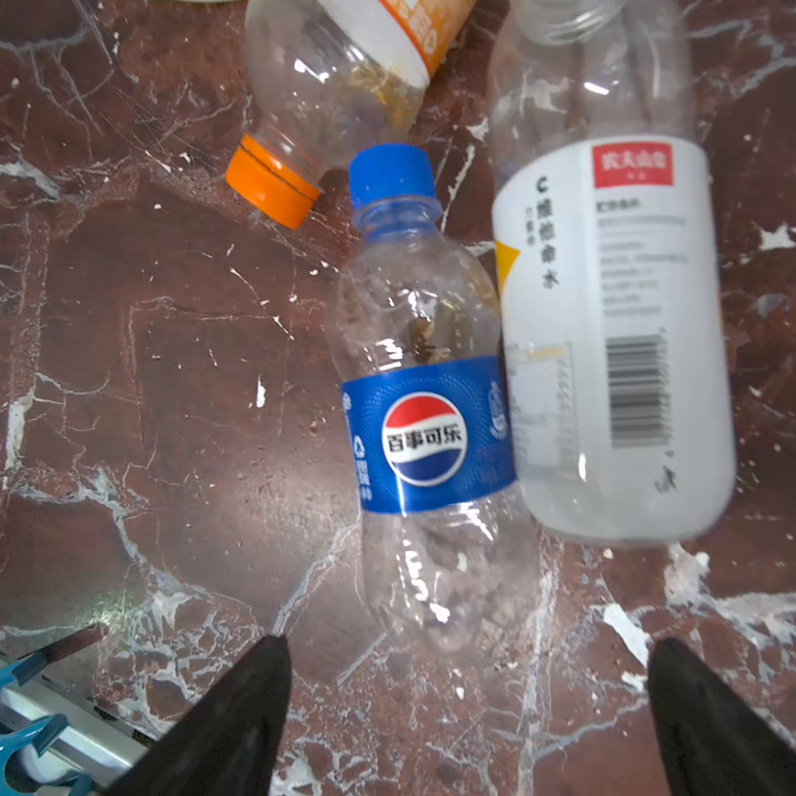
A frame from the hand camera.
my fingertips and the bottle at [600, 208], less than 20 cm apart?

yes

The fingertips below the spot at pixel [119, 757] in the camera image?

no

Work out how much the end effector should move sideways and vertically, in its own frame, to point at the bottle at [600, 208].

right 3.5 cm; up 7.7 cm

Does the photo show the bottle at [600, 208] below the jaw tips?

no

